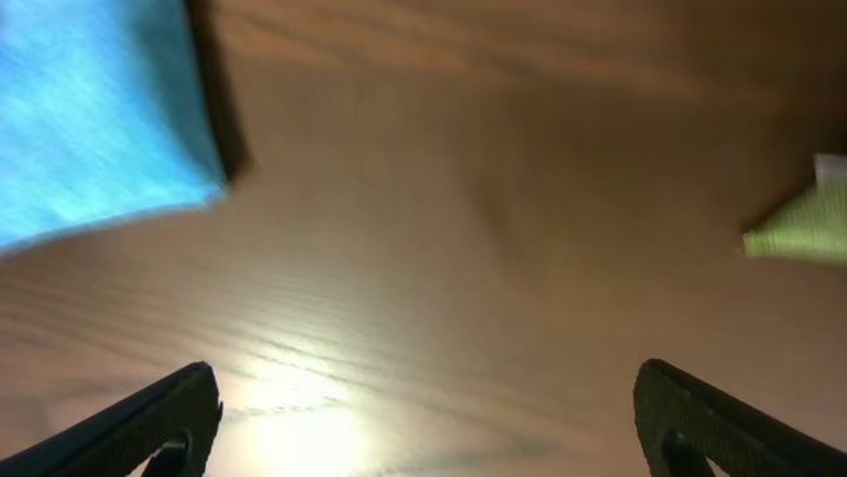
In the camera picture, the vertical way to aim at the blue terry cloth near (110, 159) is up.
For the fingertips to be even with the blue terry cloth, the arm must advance 5.2 inches.
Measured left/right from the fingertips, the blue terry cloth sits 6.0 inches left.
